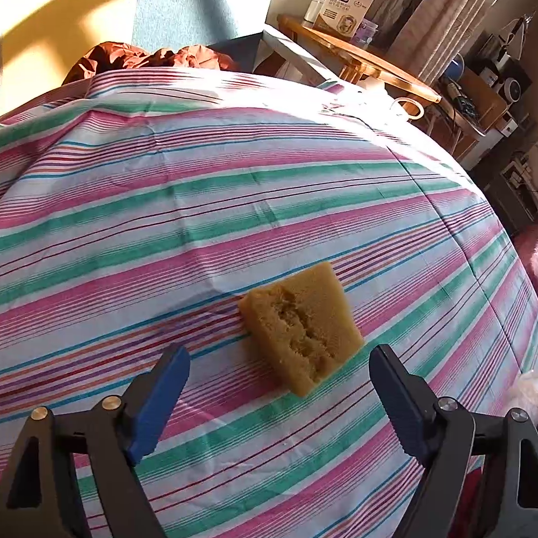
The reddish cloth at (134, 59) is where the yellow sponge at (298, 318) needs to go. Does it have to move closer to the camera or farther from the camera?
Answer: farther
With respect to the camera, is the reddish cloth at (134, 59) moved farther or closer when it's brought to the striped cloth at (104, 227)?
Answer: closer
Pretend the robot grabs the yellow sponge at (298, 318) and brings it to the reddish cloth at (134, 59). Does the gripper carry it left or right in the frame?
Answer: left
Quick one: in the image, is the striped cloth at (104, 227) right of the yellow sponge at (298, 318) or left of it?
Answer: left
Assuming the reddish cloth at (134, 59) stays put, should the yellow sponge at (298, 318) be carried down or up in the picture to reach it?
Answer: up
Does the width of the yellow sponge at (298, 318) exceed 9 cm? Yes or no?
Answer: No.
